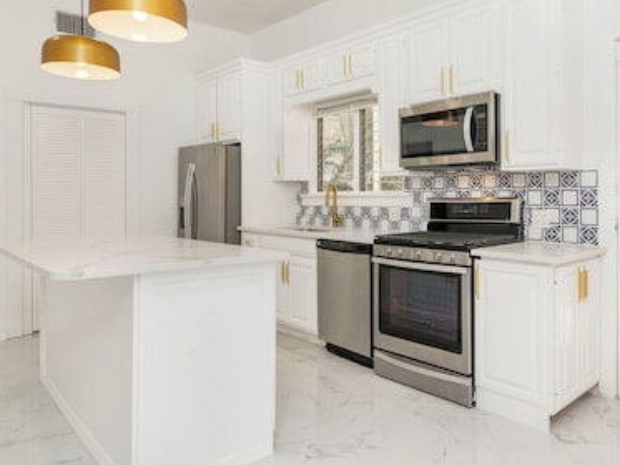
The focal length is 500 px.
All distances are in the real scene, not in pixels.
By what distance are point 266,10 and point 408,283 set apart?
3.45 meters

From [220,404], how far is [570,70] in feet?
8.41

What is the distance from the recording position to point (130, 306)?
2.07 meters

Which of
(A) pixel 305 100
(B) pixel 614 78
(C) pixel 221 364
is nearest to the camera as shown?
(C) pixel 221 364

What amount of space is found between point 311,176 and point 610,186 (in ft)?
9.31

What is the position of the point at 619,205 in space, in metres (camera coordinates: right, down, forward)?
(1.82, -0.16, 2.76)

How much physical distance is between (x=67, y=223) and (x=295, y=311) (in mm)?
2387

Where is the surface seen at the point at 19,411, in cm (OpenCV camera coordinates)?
(-160, 98, 312)

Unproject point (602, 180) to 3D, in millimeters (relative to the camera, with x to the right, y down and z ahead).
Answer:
(1735, -309, 2784)

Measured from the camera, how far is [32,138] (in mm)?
4818

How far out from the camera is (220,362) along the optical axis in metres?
2.28

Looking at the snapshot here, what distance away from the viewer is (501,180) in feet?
10.9

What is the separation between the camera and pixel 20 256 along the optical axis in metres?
2.39

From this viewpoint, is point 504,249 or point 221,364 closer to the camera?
point 221,364

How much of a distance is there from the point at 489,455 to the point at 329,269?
1779mm

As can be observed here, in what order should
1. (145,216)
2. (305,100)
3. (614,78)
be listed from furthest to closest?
(145,216), (305,100), (614,78)

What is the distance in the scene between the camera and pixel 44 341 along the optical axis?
11.5 ft

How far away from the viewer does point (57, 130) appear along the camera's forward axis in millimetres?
4938

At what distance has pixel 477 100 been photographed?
3.02 metres

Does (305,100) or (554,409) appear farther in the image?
(305,100)

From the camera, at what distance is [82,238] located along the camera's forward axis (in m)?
3.31

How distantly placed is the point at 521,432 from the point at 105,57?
2.95 m
